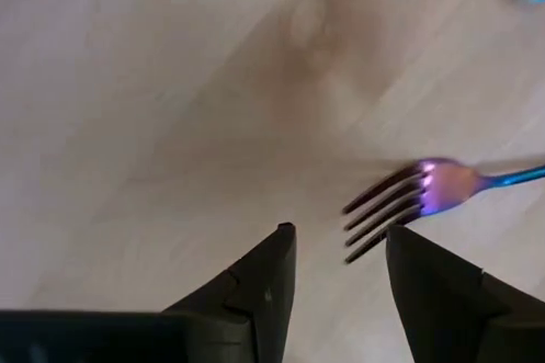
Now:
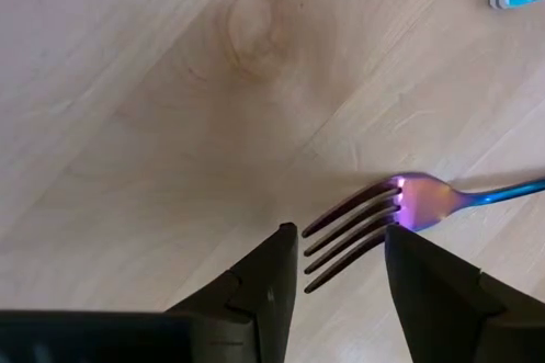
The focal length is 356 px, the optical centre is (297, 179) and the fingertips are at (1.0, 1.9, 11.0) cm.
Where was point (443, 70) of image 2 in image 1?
[474, 60]
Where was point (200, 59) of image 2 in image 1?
[264, 54]
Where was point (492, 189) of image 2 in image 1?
[512, 172]
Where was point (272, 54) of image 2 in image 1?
[324, 49]
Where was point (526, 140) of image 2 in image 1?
out of view
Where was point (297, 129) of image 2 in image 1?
[343, 117]
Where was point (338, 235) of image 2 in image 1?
[371, 214]
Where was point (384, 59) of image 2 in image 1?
[422, 51]
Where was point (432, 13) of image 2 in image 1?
[466, 9]
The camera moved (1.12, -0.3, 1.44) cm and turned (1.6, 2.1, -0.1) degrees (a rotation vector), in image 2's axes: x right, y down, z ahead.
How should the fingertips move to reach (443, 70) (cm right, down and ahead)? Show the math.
Match in image 1: (474, 60)
Lens distortion: small
With the camera's turn undone = (474, 60) rotated by (-1.6, -2.1, 0.1) degrees = (457, 73)
Parallax in x = 457 - 443 = 14 px
Pixels from centre = 457 - 297 = 160 px
Depth = (focal length × move right - pixels from centre × move ahead) / parallax = (356 × 1.12 - 160 × 1.44) / 14 = (398.72 - 230.4) / 14 = 168.32 / 14 = 12.0 cm
Right of the camera = (x - centre x) × depth / focal length = (443 - 297) × 12.0 / 356 = 4.9 cm
Down from the camera = (y - centre y) × depth / focal length = (70 - 179) × 12.0 / 356 = -3.7 cm
From the fingertips = (right, down, depth) - fingertips = (4.9, -3.7, 12.0) - (1.0, 1.9, 11.0) = (3.9, -5.6, 1.0) cm
Between the fingers? no
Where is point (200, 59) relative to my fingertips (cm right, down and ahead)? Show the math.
Match in image 1: (264, 54)
Lens distortion: small
With the camera's turn undone = (264, 54) rotated by (-1.6, -2.1, 0.1) degrees = (251, 65)
Parallax in x = 251 - 200 = 51 px
Pixels from centre = 251 - 297 = -46 px
Depth = (focal length × move right - pixels from centre × move ahead) / parallax = (356 × 1.12 - (-46) × 1.44) / 51 = (398.72 - (-66.24)) / 51 = 464.96 / 51 = 9.1 cm
Right of the camera = (x - centre x) × depth / focal length = (200 - 297) × 9.1 / 356 = -2.5 cm
Down from the camera = (y - centre y) × depth / focal length = (59 - 179) × 9.1 / 356 = -3.1 cm
From the fingertips = (right, down, depth) - fingertips = (-2.5, -3.1, 9.1) - (1.0, 1.9, 11.0) = (-3.5, -5.0, -1.9) cm
Between the fingers? no
